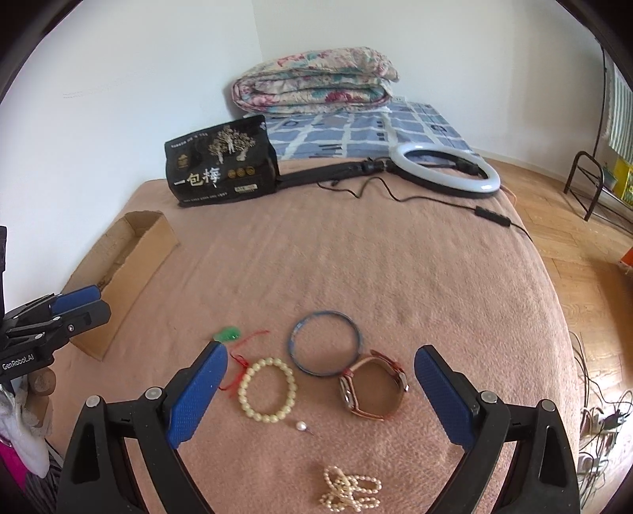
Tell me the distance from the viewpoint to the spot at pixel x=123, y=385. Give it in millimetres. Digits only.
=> 209
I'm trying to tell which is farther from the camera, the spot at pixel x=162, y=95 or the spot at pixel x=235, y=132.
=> spot at pixel x=162, y=95
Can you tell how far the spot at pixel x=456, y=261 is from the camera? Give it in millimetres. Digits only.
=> 278
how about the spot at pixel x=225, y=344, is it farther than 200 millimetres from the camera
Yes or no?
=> Yes
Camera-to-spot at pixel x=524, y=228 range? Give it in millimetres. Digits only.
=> 316
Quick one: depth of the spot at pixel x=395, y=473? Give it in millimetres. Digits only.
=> 142
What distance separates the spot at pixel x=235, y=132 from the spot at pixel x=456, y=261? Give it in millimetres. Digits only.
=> 420
